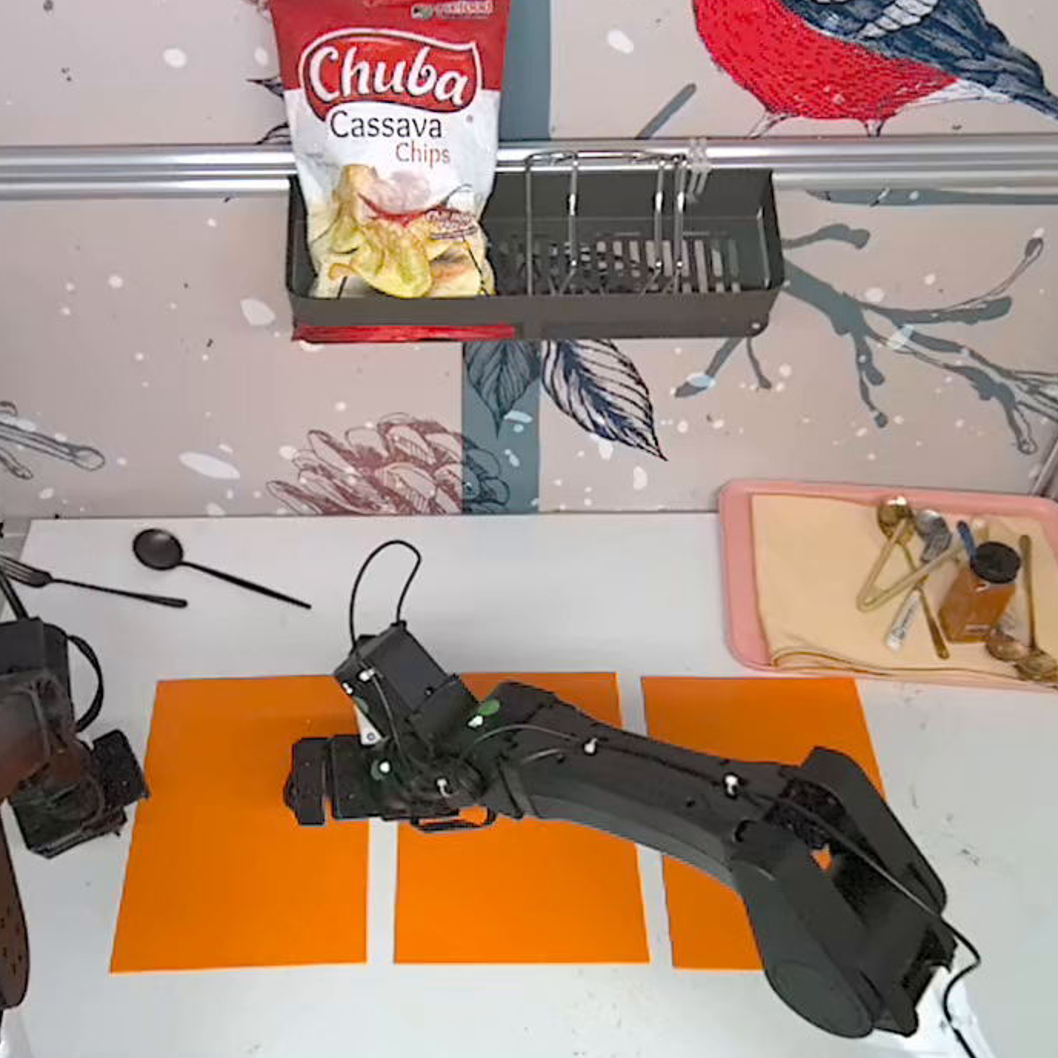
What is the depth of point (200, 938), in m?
0.925
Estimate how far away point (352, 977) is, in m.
0.903
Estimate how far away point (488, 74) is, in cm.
84.4
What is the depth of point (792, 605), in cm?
114.8
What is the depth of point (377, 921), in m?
0.938
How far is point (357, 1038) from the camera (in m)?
0.875
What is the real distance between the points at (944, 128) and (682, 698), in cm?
55.5
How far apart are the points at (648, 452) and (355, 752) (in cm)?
54.8
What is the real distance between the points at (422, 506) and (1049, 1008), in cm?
77.2
